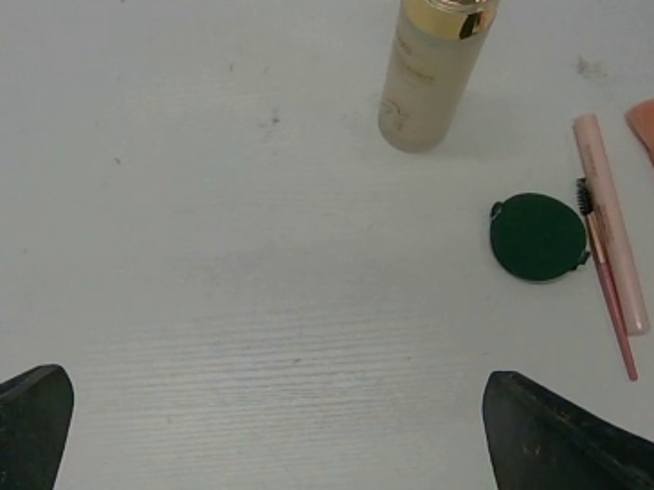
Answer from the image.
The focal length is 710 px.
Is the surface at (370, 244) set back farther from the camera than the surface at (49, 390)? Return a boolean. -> True
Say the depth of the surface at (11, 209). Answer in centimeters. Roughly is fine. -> 40
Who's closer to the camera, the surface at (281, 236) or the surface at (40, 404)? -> surface at (40, 404)
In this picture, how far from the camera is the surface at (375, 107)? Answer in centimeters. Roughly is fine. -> 43
